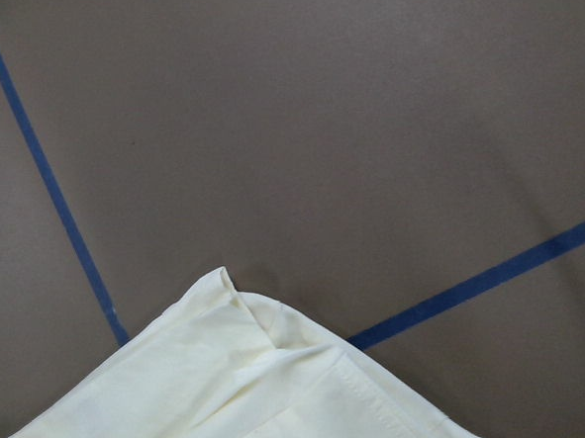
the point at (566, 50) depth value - 244 mm
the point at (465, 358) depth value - 253 mm
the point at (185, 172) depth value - 309 mm
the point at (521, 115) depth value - 250 mm
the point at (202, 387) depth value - 295 mm
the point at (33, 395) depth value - 340 mm
